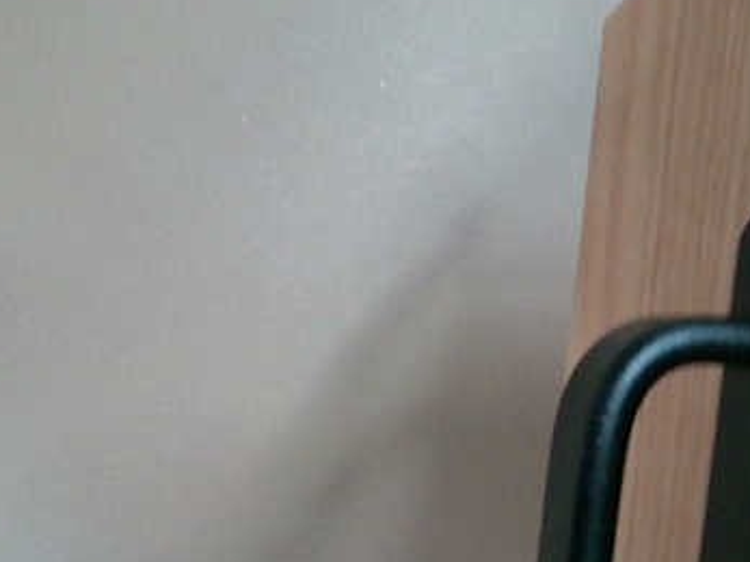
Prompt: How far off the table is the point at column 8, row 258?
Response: 0.0 inches.

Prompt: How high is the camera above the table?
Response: 14.4 inches.

